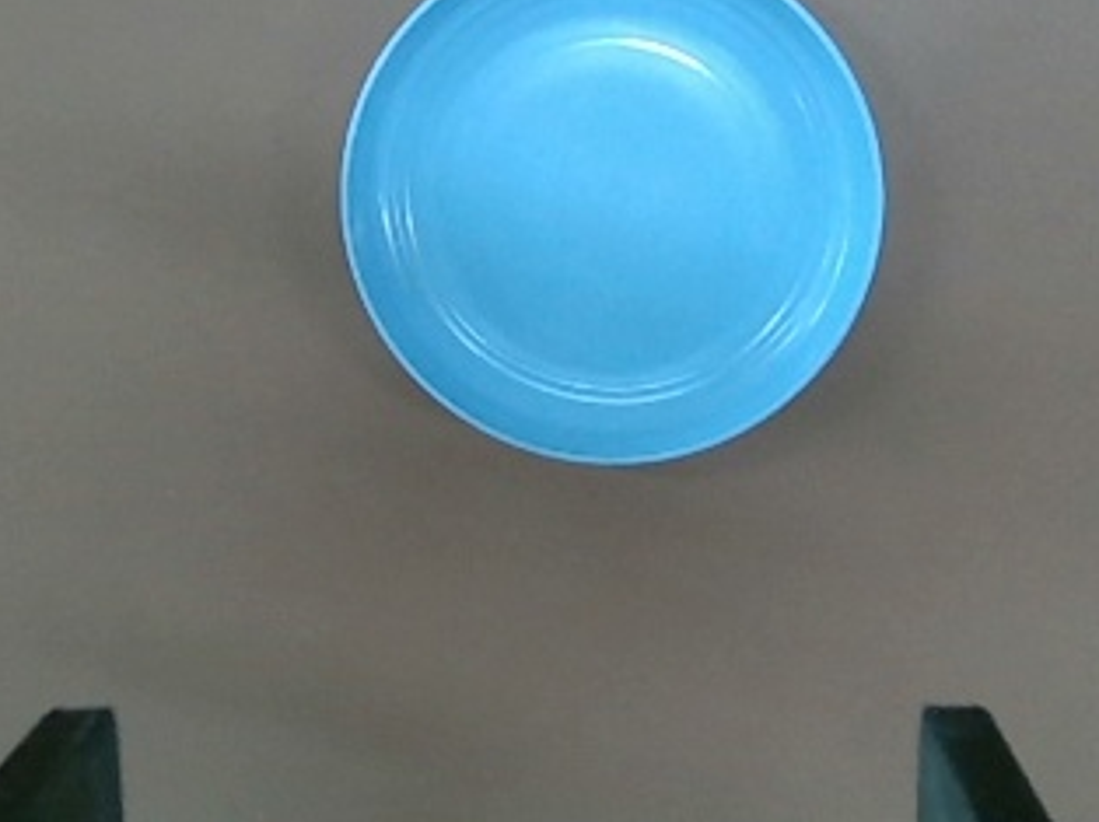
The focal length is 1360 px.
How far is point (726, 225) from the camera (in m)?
0.510
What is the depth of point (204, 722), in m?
0.565
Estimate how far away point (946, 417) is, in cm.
52.9
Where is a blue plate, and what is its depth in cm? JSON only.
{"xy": [614, 197], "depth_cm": 51.0}
